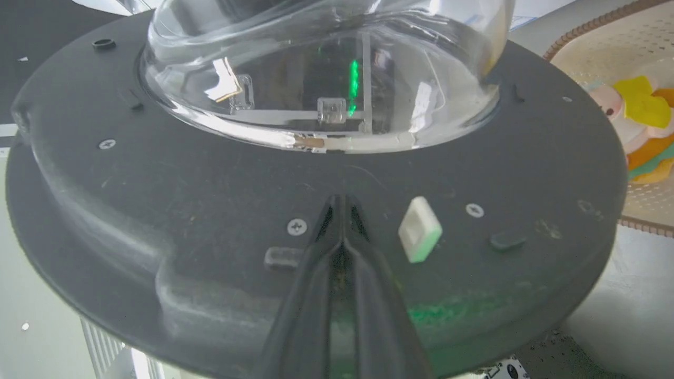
| the point at (574, 21) depth estimate | 0.416 m |
